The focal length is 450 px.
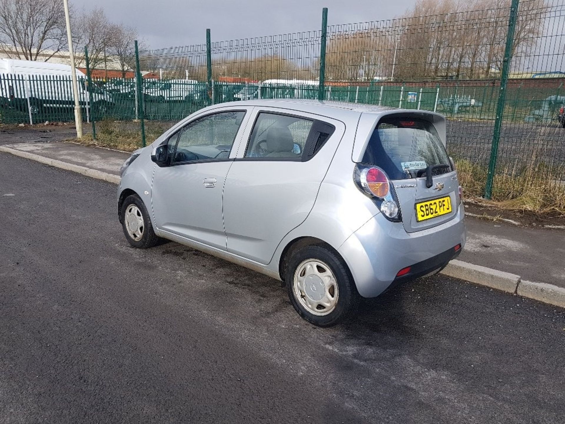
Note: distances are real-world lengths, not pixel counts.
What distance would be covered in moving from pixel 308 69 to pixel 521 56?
3592 mm

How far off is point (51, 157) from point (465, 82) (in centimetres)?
986

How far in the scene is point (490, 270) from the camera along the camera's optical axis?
14.7 feet

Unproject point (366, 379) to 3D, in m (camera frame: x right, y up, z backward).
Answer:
(0.54, -1.08, -2.90)

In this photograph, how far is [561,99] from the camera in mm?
6633

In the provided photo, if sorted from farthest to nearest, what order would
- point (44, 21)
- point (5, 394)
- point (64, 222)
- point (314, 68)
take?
point (44, 21) → point (314, 68) → point (64, 222) → point (5, 394)

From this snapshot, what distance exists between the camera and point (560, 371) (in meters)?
3.05

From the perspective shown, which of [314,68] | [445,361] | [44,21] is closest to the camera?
[445,361]

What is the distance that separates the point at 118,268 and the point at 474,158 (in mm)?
6191

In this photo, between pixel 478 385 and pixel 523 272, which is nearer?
pixel 478 385

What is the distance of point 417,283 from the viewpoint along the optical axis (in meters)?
4.47

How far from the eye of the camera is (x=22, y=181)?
29.3 feet

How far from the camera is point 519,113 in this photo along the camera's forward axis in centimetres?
674

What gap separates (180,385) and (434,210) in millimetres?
2254

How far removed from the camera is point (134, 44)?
1191cm

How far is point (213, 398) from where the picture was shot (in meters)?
2.67

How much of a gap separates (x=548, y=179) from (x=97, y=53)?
111 feet

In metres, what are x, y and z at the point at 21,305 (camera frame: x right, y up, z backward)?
(-2.18, -0.78, -3.78)

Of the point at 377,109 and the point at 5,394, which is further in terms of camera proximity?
the point at 377,109

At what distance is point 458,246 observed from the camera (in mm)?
3838

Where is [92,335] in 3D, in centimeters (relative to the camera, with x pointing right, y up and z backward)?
(-139, -91, -332)

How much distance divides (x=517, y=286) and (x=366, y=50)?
5.27 meters

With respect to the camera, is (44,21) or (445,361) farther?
(44,21)
